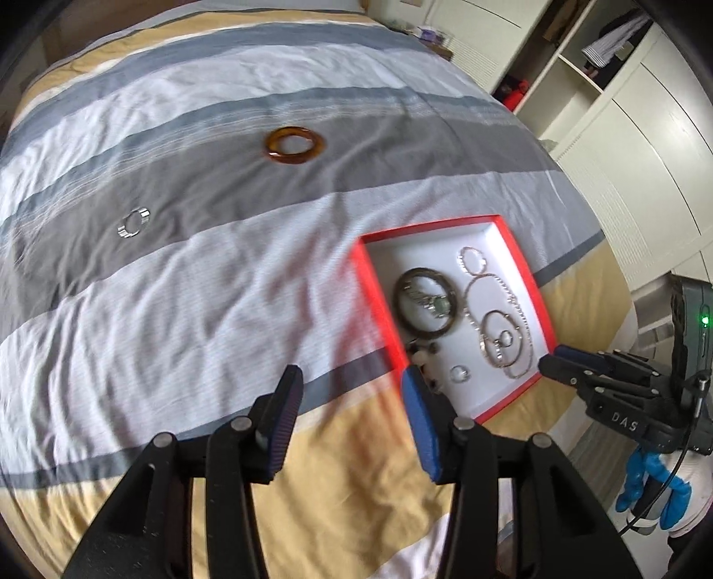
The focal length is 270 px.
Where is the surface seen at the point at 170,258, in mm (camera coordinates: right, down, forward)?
(-185, -42, 232)

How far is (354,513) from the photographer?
7.24 inches

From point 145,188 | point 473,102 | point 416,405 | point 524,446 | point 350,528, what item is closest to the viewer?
point 524,446

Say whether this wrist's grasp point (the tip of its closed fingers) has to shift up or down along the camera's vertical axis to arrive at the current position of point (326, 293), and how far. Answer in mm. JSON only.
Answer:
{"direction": "up", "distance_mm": 41}

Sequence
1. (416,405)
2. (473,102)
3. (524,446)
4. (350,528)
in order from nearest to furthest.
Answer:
(524,446), (416,405), (350,528), (473,102)

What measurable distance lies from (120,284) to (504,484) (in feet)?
1.55

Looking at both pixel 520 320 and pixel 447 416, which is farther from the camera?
pixel 520 320

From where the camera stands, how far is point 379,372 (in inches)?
9.57

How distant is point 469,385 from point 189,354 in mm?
276

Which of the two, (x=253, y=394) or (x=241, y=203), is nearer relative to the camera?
(x=253, y=394)

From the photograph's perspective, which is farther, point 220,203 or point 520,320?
point 520,320

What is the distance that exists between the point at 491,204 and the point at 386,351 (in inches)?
11.15

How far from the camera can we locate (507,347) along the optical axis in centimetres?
29.0

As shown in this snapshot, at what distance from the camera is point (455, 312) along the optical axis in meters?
0.28

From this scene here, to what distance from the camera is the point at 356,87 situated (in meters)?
0.41

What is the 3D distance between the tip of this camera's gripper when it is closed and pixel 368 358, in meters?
0.12

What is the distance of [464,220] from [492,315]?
0.12m

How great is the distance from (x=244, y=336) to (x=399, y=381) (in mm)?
145

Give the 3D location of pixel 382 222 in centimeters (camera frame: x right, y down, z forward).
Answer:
(3.4, -8.8, 30.4)

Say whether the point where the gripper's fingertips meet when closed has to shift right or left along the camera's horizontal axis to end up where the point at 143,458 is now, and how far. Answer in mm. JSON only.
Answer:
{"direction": "left", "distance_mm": 62}

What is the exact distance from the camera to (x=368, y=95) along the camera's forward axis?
40.1 cm

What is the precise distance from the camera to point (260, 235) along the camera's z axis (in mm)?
265

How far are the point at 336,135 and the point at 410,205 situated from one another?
15.5 cm

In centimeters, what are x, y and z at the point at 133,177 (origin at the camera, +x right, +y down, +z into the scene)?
(-29.4, -16.5, 25.0)

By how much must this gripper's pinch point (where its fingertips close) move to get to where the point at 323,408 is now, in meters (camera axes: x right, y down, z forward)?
(-0.025, 0.057, 0.088)

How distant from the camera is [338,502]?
0.18 meters

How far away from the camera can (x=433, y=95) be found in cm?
46.8
